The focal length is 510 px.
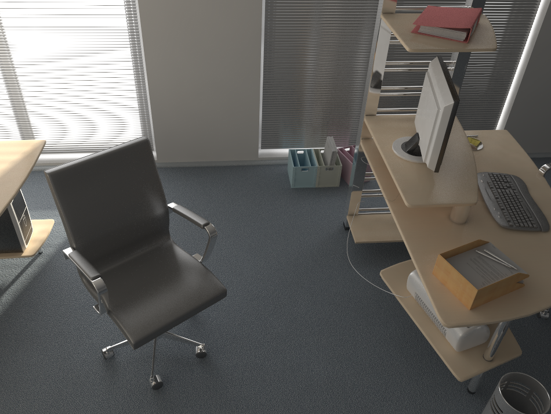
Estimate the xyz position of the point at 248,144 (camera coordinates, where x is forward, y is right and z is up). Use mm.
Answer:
(4035, -212, 488)

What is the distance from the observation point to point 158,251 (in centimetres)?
261

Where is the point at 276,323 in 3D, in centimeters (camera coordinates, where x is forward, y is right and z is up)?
(290, 1, -65)

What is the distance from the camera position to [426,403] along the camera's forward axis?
8.39 feet

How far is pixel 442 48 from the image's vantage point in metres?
2.28

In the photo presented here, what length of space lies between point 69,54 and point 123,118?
1.91 ft

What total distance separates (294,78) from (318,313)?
1774mm

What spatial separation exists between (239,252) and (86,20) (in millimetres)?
1830

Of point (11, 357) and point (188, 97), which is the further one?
point (188, 97)

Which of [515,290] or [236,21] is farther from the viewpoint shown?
[236,21]

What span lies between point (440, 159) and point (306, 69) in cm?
164

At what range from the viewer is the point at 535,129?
13.9ft

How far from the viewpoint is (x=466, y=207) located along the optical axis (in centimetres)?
244

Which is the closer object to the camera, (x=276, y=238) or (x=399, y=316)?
(x=399, y=316)

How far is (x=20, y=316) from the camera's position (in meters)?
2.86

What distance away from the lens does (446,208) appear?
260cm

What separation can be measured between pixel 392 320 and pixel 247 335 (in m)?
0.84

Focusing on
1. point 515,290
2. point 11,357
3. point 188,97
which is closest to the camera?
point 515,290

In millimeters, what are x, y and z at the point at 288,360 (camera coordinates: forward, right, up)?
(2711, 68, -808)

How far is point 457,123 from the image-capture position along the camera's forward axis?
2958mm

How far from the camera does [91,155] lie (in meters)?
2.27

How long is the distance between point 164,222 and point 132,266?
0.87 feet

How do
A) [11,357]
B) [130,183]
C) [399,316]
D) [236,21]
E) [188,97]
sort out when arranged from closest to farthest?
1. [130,183]
2. [11,357]
3. [399,316]
4. [236,21]
5. [188,97]
